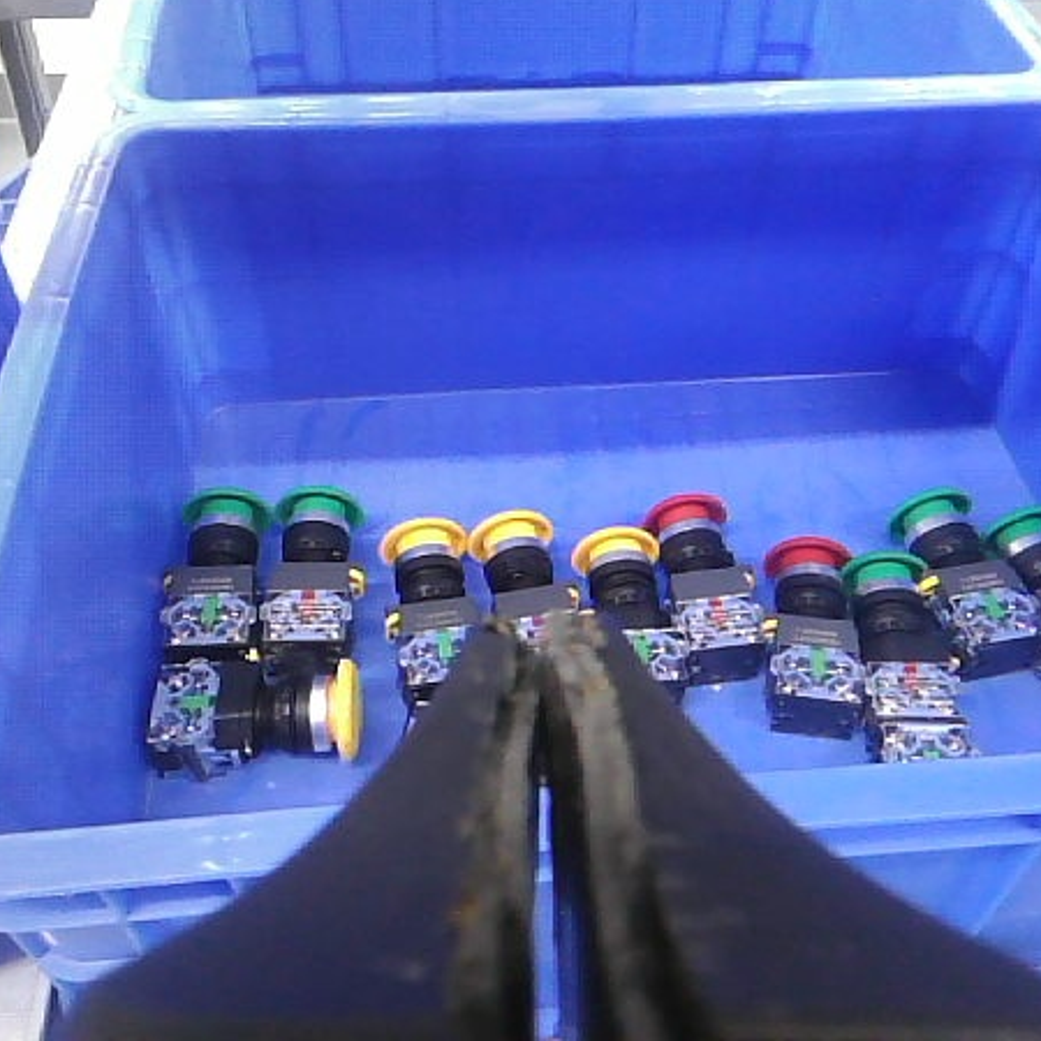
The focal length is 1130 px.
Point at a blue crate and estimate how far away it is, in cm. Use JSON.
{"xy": [244, 12], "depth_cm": 74.3}
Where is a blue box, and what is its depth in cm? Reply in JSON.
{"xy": [815, 306], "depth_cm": 56.3}
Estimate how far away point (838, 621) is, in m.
0.456
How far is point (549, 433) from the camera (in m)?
0.566
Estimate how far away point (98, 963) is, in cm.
29.9
